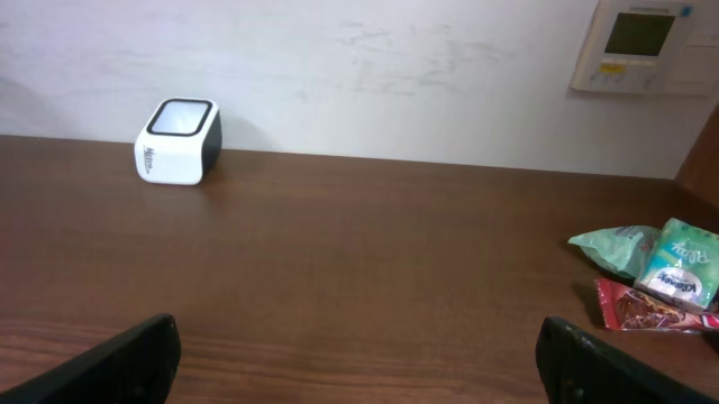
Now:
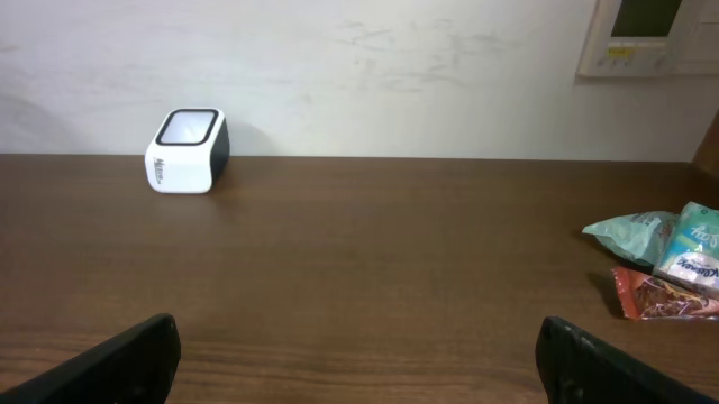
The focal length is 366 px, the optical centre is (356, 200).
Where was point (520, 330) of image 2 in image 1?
[504, 336]
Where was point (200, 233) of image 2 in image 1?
[188, 226]
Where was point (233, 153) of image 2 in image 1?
[225, 146]
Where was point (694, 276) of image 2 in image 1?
[673, 290]
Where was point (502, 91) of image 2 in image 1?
[497, 100]
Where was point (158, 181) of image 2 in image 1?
[148, 170]
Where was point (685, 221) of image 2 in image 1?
[667, 236]
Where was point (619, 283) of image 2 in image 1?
[602, 294]
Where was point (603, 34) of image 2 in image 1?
[597, 49]
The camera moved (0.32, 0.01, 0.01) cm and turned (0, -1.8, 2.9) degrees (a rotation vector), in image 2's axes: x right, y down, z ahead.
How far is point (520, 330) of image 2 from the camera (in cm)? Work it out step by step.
In image 1: (504, 336)
Lens distortion: small
With the camera's turn undone = (504, 336) rotated by (0, 1.8, -2.9) degrees = (524, 330)
Parallax in x = 524 - 520 = 4 px, too small to triangulate
Depth by eye ≈ 30.6 cm
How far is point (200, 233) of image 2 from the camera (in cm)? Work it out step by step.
In image 1: (188, 226)
Lens distortion: small
With the camera's turn undone = (188, 226) rotated by (0, 1.8, -2.9) degrees = (203, 234)
Parallax in x = 203 - 200 = 3 px, too small to triangulate
Depth by eye ≈ 42.8 cm
